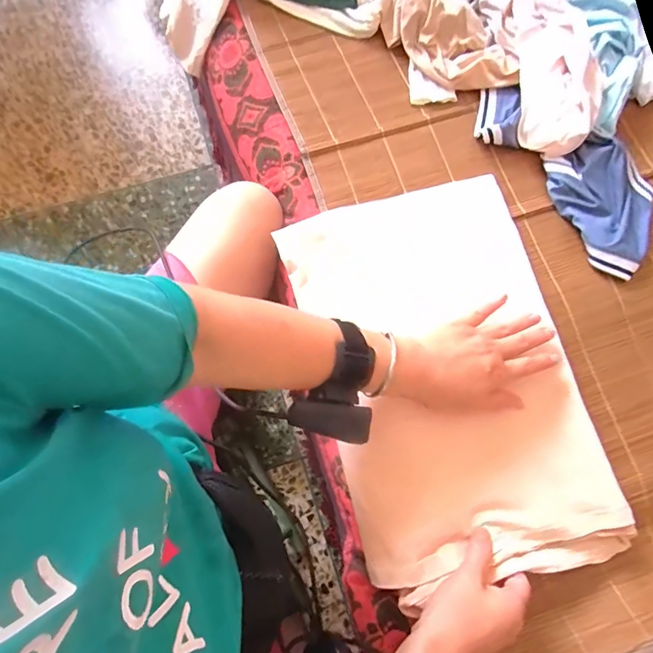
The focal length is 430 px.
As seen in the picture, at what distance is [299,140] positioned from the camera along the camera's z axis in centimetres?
54.2

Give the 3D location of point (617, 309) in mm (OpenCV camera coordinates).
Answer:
(340, -19, 522)

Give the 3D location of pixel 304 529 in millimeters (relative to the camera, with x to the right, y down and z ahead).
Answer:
(-45, 399, 830)

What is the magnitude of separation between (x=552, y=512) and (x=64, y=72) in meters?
1.274

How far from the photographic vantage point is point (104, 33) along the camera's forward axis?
3.308 feet

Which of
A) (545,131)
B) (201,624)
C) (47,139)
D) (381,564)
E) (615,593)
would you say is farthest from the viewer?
(47,139)

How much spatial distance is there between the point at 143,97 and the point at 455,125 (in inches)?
31.03

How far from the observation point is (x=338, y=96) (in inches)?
21.97

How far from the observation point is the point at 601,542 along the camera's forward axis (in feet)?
1.496

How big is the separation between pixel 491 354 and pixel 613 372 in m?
0.188

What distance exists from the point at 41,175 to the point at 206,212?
0.657 m

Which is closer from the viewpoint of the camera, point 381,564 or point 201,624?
point 201,624

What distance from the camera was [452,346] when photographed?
0.419 m

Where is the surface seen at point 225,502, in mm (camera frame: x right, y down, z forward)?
(-98, 169, 403)

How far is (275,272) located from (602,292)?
1.287ft

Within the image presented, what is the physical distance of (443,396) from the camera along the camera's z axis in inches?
16.01

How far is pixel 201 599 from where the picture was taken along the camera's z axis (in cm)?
28.5

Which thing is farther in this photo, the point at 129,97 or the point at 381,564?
the point at 129,97

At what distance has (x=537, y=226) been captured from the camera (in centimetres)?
53.9

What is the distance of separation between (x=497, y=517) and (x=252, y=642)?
0.260 m

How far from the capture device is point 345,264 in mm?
490

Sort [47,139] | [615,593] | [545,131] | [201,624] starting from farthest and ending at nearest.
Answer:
[47,139], [545,131], [615,593], [201,624]
